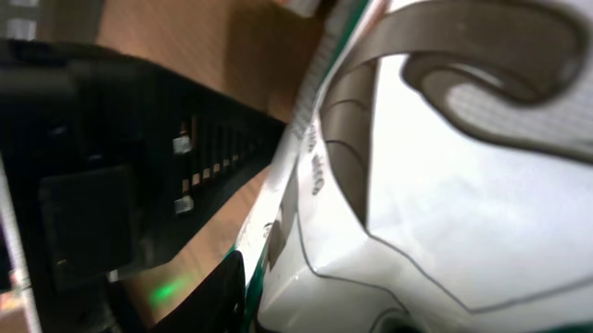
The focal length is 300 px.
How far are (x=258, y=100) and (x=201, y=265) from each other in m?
0.130

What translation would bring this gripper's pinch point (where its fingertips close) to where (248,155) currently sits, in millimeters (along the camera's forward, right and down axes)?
(32, -19, -39)

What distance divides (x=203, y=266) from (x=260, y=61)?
14.8 cm

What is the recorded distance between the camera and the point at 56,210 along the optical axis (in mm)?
61

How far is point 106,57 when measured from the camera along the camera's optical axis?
7.6 centimetres

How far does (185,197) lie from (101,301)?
0.038 meters

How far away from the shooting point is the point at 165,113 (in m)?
0.086

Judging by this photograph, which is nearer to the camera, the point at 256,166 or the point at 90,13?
the point at 256,166

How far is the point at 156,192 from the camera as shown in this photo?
0.090m

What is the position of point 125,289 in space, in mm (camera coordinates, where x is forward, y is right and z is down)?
(301, -170, 127)

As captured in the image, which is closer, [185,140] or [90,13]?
[185,140]

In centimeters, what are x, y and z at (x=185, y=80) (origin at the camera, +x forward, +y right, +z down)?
(9.2, -3.3, -2.6)

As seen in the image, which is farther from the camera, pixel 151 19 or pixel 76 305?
pixel 151 19

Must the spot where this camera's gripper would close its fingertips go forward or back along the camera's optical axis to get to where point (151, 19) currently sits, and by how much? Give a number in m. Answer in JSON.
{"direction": "forward", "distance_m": 0.109}

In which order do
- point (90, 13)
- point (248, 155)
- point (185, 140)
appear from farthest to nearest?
point (90, 13) > point (248, 155) > point (185, 140)

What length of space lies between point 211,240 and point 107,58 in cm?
15.0

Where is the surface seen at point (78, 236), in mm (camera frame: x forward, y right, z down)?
(66, -47, 16)

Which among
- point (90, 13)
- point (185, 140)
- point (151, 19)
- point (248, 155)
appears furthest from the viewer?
point (90, 13)

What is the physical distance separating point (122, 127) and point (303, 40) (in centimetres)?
9.2

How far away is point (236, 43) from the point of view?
0.163 metres

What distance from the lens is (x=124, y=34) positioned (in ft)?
0.744

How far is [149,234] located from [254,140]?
5.5 cm

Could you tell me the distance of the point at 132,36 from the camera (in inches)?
8.71

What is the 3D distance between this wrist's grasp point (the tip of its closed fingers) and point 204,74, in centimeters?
13.6

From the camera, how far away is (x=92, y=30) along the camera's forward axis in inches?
9.69

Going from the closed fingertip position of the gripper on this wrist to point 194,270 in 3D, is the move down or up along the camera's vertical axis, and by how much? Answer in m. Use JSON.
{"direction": "down", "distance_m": 0.044}

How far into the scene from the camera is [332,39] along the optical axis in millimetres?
128
